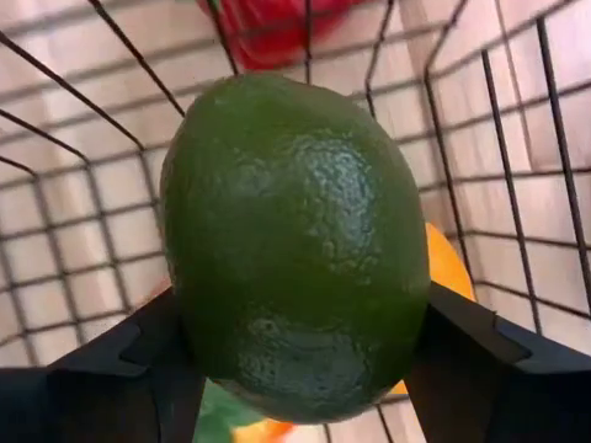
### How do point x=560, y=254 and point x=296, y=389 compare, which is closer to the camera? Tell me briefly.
Point x=296, y=389, it seems.

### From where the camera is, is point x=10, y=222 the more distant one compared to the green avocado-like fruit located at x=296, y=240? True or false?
True

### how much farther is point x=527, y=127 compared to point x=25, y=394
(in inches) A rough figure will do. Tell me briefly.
By about 6 inches.

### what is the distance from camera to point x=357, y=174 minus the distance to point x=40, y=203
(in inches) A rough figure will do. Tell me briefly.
Close to -5 inches.

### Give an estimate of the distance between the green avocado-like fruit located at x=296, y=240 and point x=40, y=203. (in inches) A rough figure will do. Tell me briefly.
7 inches or so.

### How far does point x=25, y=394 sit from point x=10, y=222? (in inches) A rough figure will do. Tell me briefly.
Looks like 8 inches.

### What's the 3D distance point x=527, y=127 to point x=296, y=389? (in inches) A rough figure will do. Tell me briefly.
About 7 inches, straight-line.

